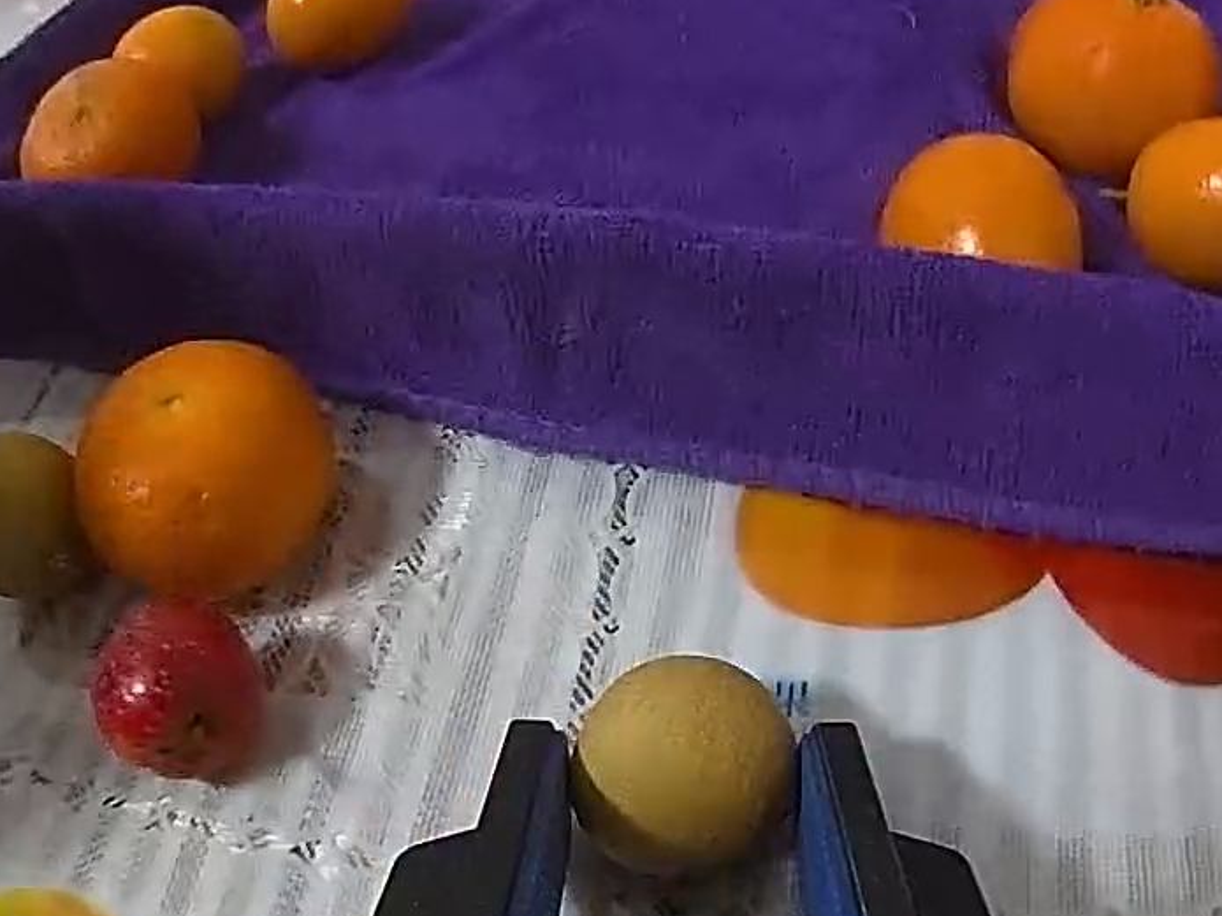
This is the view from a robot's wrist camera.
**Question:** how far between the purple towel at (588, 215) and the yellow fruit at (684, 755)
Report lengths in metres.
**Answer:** 0.073 m

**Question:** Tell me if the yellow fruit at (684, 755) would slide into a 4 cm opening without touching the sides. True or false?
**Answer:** true

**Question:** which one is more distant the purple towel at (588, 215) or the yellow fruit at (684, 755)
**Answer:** the purple towel

